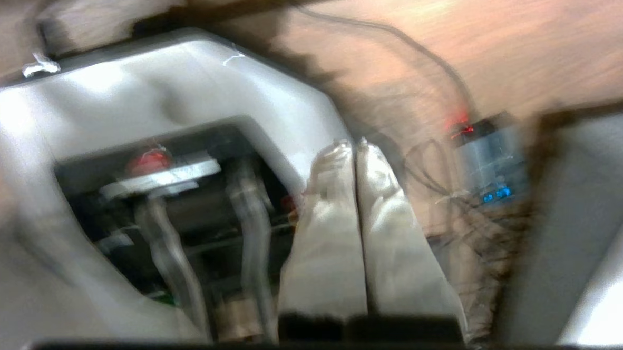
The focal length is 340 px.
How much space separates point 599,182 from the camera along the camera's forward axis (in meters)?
0.552

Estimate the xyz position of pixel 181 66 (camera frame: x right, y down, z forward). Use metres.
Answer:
(-0.129, -0.109, 0.343)

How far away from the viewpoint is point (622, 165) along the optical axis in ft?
1.682

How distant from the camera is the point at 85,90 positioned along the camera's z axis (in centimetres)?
35.4

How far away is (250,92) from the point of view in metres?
0.370

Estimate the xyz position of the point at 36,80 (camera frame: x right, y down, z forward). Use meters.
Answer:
(-0.277, -0.095, 0.351)

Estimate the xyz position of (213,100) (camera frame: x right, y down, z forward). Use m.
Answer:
(-0.105, -0.080, 0.369)

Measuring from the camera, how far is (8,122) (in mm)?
371

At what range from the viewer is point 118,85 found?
35.2cm

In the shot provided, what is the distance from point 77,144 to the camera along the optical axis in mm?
391

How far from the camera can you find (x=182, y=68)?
34.5 centimetres

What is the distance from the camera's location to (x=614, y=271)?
0.540m
